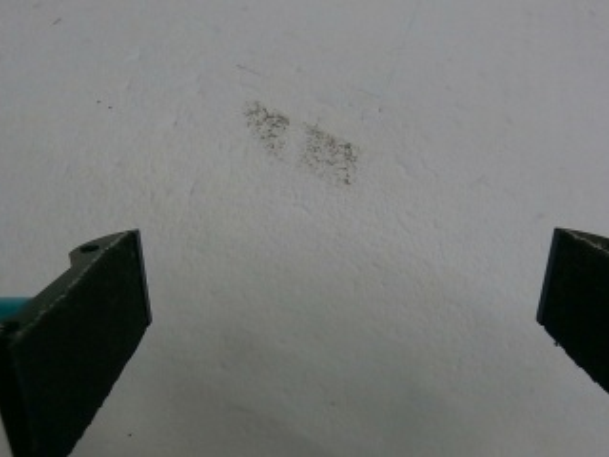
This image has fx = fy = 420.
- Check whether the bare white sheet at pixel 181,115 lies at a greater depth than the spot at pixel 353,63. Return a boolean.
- False
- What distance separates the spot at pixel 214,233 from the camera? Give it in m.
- It's roughly 0.143 m from the lens.
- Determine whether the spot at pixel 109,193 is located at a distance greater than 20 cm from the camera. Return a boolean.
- False
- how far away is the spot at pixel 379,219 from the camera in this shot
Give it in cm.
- Around 15.6 cm.
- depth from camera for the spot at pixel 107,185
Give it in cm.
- The camera is 14.6 cm from the spot at pixel 107,185.
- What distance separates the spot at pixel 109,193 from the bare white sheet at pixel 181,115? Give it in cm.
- The distance is about 4.4 cm.
